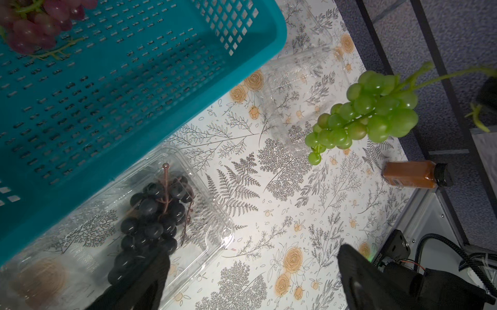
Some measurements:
Along the approach axis only, how far from the fingertips to the teal basket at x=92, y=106 in cm?
15.2

Are the gripper fingertips closer than 20 cm to the small bottle? Yes or no?
No

how far left or right do the fingers have to go to be in line with the teal basket
(Unit: cm) Count right as positive.
-19.3

